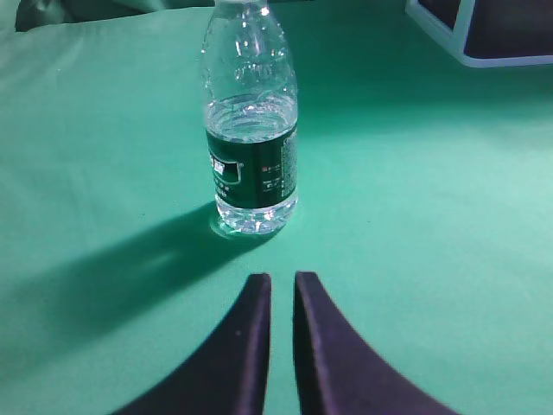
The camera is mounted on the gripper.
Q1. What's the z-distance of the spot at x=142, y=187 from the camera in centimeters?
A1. Looks like 35.4cm.

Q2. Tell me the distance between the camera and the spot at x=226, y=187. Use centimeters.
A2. Estimated at 27.9cm.

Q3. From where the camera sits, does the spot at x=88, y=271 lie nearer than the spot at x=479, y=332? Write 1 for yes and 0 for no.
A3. 0

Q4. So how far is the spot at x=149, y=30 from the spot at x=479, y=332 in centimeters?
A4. 59.6cm

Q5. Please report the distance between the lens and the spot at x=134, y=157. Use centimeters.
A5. It's 38.7cm away.

